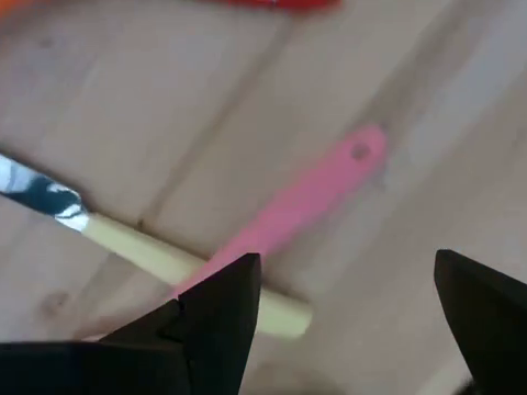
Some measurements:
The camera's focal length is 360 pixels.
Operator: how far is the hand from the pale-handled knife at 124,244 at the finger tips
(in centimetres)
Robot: 10.6
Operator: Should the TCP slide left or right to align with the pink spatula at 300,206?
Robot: left
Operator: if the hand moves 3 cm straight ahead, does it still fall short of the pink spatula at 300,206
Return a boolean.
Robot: True
